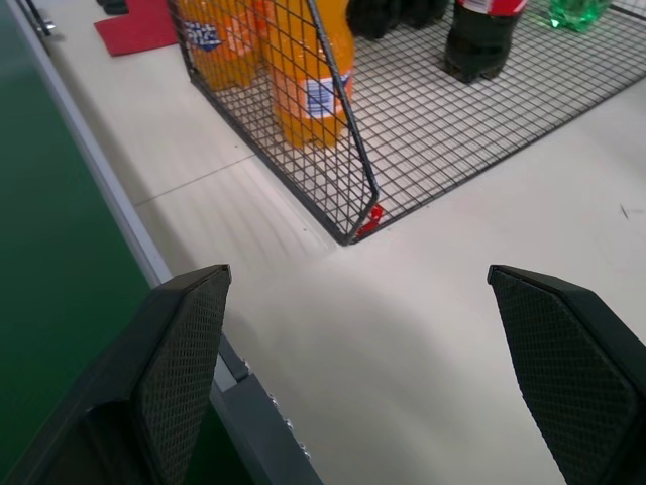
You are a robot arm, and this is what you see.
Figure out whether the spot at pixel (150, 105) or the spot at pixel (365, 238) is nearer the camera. The spot at pixel (365, 238).
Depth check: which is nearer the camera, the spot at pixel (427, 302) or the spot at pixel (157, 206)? The spot at pixel (427, 302).
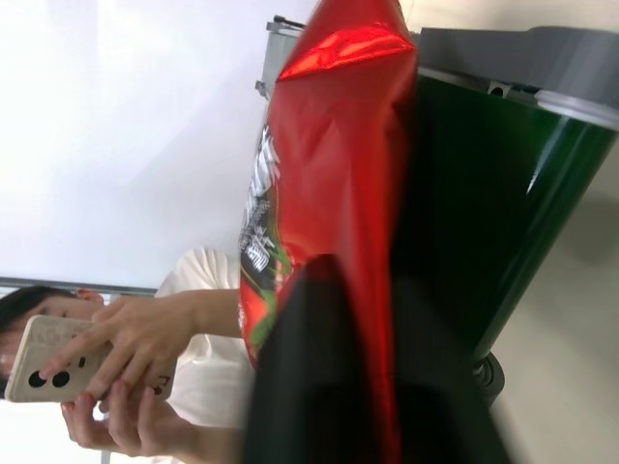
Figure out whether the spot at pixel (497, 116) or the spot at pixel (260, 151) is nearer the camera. The spot at pixel (497, 116).
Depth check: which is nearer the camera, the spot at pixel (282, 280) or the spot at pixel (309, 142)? The spot at pixel (309, 142).
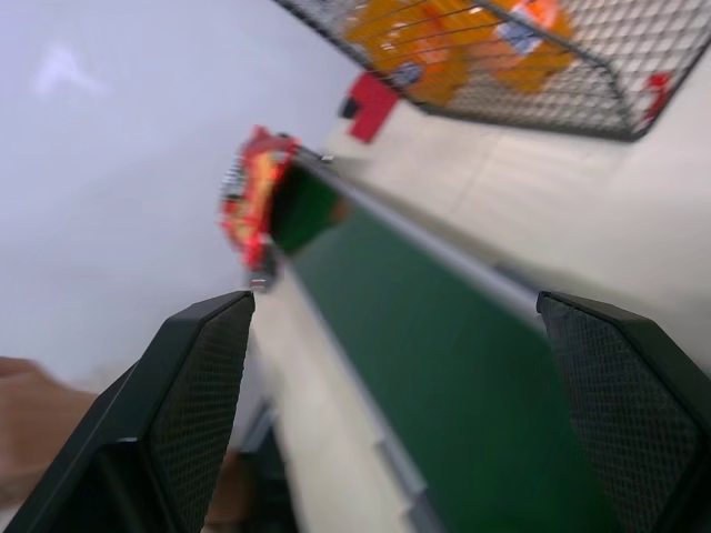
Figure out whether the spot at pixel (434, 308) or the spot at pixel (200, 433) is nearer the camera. The spot at pixel (200, 433).
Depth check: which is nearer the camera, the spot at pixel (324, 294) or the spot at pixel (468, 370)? The spot at pixel (468, 370).
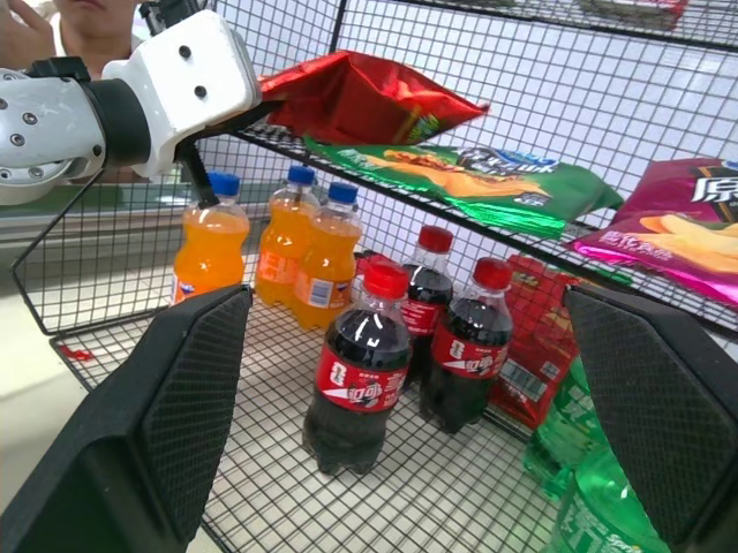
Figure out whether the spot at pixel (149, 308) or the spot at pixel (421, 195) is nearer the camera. The spot at pixel (421, 195).
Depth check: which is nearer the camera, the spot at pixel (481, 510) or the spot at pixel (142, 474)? The spot at pixel (142, 474).
